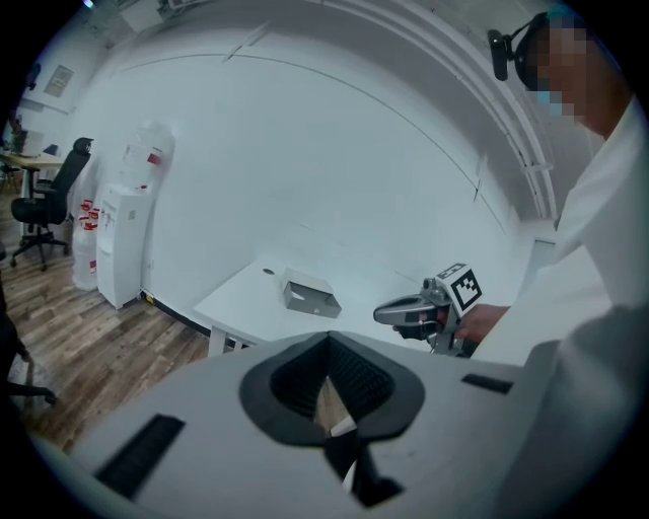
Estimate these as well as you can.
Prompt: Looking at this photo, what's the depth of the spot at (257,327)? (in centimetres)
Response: 39.3 cm

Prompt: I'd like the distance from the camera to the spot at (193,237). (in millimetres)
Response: 809 mm

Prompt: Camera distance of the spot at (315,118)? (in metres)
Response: 0.771 m

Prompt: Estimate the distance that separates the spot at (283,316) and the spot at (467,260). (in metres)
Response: 1.618 m

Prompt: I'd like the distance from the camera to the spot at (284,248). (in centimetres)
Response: 90.9 cm

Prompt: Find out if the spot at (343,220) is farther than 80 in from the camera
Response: No

